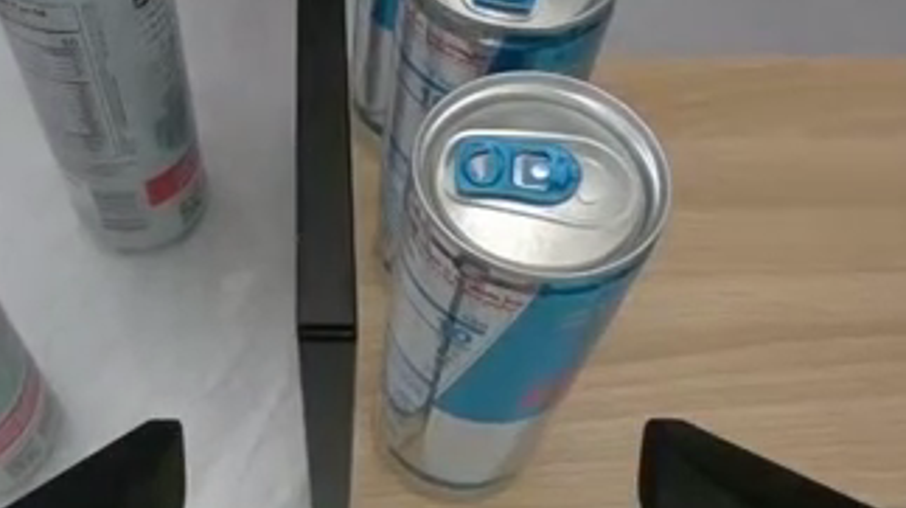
The horizontal offset in the image from the tool tip to the blue cans is 3 centimeters right.
With the gripper as reference, the thin black metal rail sits to the left.
Counting only the direction the gripper points, the blue cans is ahead of the jaw tips by 7 centimeters.
The thin black metal rail lies ahead of the gripper tips, along the gripper axis, by 8 centimeters.
